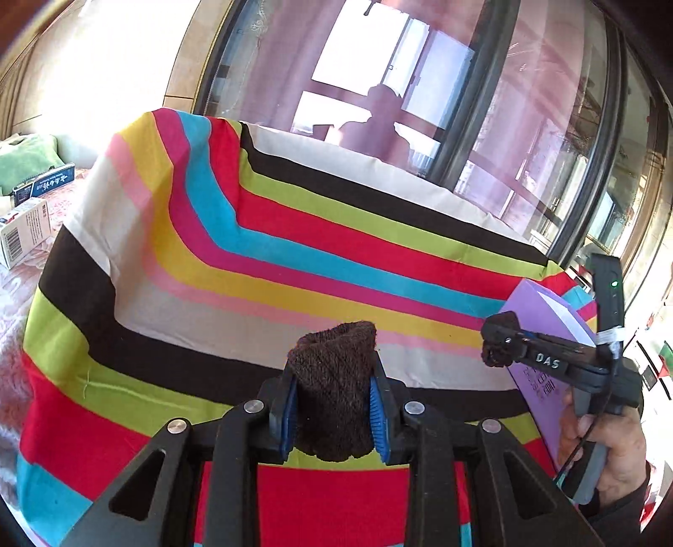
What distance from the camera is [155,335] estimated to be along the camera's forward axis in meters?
0.179

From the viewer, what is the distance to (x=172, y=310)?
8.21 inches

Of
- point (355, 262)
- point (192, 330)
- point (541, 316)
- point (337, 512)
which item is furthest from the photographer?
point (355, 262)

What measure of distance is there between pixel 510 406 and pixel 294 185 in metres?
0.456

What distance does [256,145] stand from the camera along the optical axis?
0.383 meters

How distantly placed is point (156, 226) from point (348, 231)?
0.300m

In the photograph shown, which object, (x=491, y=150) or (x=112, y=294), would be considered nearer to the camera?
(x=112, y=294)

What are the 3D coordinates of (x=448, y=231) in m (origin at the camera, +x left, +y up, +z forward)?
(-0.222, 0.113, 0.454)

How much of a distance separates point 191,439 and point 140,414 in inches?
4.58

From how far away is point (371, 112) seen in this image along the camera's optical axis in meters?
0.472

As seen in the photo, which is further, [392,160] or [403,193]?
[392,160]

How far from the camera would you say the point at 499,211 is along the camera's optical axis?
22.99 inches

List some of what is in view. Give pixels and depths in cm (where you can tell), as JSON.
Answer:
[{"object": "dark brown knit sock", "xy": [332, 378], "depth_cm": 9.5}, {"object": "white carton", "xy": [25, 235]}, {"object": "green cloth", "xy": [25, 160]}, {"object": "purple box", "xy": [542, 319], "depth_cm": 27.5}, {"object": "striped cloth", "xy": [295, 261], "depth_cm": 34.9}, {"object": "blue box", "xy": [46, 185]}]

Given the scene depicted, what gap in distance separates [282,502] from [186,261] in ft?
0.817

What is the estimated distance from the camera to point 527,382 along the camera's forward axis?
0.270m

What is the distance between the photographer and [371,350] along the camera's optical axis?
104mm

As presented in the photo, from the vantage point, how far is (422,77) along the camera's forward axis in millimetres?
389

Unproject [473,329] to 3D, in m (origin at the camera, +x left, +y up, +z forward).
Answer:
(-0.226, -0.063, 0.370)
